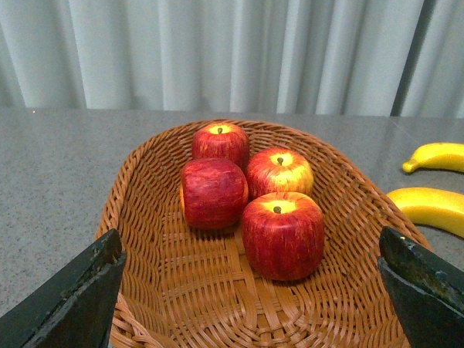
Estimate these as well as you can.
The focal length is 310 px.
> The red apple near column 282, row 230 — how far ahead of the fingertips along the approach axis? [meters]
~0.097 m
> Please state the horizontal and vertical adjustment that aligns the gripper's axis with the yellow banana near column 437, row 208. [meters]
Right 0.228 m / down 0.133 m
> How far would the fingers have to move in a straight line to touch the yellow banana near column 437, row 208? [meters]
~0.322 m
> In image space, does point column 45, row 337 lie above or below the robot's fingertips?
Below
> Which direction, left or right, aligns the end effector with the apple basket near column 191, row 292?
Left
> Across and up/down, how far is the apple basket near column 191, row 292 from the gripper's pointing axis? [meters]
Left 0.029 m / down 0.139 m
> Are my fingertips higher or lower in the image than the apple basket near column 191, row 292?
Higher
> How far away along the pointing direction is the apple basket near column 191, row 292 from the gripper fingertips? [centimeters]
~8.5 cm
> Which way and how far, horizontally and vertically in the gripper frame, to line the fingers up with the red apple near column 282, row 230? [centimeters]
Right 4.0 cm / down 8.5 cm
